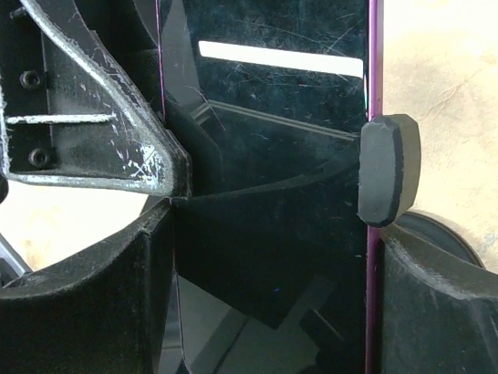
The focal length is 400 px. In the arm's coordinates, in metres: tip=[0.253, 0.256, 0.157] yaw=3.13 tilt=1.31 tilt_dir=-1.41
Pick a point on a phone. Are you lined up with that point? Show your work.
Phone: at (270, 5)
Spot straight below the gripper: (264, 206)
Error right in the picture ≈ 0.038 m
Error up in the picture ≈ 0.036 m
Picture right, in the arm's axes = (cos(yaw), sin(yaw)) = (cos(3.13), sin(3.13)) = (-1.000, 0.012)
Picture up, in the arm's axes = (-sin(yaw), cos(yaw)) = (-0.012, -1.000)
Move = error right × picture right + error up × picture up = 0.038 × (-1.000, 0.012) + 0.036 × (-0.012, -1.000) = (-0.038, -0.036) m
Target = tip + move = (0.253, 0.256) + (-0.038, -0.036) = (0.215, 0.220) m
Distance to move = √((-0.038)² + (-0.036)²) = 0.052 m
Lined up (within 0.02 m)? 0.052 ≥ 0.02, so no
